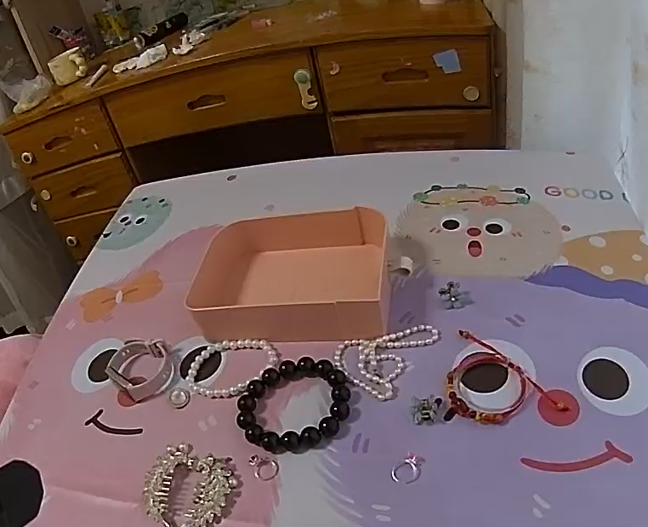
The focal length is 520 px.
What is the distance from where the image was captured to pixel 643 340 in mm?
383

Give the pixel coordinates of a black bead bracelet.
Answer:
[294, 404]

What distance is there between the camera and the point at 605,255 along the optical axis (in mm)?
466

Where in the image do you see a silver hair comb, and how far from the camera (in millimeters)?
(188,488), 361 millimeters

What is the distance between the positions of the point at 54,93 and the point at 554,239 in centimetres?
123.9

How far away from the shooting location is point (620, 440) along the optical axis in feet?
1.049

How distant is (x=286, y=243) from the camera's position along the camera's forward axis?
0.545 m

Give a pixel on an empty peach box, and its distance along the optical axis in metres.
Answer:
(292, 288), 0.504 metres

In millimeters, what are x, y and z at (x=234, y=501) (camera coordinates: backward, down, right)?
(-346, 169, -68)

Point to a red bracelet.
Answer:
(484,390)

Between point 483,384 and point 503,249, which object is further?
point 503,249

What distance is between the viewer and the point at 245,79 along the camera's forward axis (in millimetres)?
1040

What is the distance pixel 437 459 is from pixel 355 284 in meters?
0.197

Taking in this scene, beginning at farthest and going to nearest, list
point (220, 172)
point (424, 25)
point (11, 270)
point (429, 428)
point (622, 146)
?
point (11, 270) > point (424, 25) > point (220, 172) > point (622, 146) > point (429, 428)

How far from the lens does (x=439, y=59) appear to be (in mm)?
952

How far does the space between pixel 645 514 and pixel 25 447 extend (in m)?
0.540

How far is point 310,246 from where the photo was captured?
54.3 centimetres

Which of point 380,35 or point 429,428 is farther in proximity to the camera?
point 380,35

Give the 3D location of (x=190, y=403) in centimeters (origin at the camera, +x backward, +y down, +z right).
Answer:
(-42.4, 11.5, -11.5)

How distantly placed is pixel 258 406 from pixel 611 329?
12.11 inches

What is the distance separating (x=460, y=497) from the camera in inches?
12.41
